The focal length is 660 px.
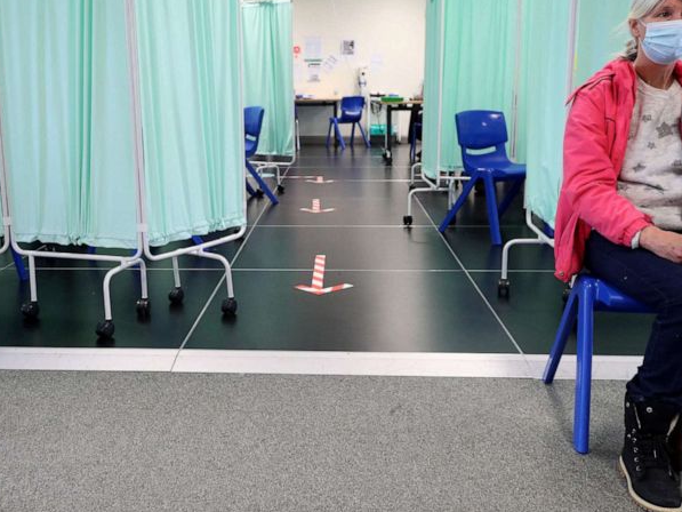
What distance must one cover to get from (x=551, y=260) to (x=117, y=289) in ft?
7.93

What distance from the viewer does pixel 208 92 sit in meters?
2.94

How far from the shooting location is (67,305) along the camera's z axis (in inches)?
120

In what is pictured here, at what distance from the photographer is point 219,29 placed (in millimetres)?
2916

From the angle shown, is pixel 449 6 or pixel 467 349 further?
pixel 449 6

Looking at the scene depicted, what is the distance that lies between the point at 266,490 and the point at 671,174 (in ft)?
4.52

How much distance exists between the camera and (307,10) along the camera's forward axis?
11.0m

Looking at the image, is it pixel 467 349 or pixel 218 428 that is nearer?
pixel 218 428

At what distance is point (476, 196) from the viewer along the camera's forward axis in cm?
586

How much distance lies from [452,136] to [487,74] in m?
0.59

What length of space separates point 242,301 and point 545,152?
155 cm

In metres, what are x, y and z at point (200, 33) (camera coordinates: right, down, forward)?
(-0.63, -1.00, 2.85)

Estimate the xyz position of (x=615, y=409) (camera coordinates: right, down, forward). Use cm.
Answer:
(85, 47, 219)

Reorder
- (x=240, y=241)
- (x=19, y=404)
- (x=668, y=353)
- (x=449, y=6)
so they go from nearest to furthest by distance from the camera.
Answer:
(x=668, y=353) → (x=19, y=404) → (x=240, y=241) → (x=449, y=6)

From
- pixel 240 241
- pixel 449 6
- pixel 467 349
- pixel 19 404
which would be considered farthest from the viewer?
pixel 449 6

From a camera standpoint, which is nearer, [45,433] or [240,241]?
[45,433]

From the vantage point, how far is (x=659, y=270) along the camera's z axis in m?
1.76

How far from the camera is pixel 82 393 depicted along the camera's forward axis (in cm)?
219

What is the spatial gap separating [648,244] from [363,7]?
402 inches

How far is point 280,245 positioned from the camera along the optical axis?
4.23 metres

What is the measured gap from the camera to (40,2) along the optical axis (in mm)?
2590

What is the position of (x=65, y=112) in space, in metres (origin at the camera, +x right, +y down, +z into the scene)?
(-1.19, -0.62, 2.70)

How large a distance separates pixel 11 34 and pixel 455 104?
142 inches
